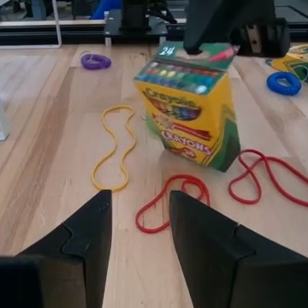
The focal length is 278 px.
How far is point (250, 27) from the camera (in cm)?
26.2
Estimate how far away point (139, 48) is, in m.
0.54
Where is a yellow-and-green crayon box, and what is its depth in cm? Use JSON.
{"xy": [188, 102], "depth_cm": 21.5}
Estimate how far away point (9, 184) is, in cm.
26.3
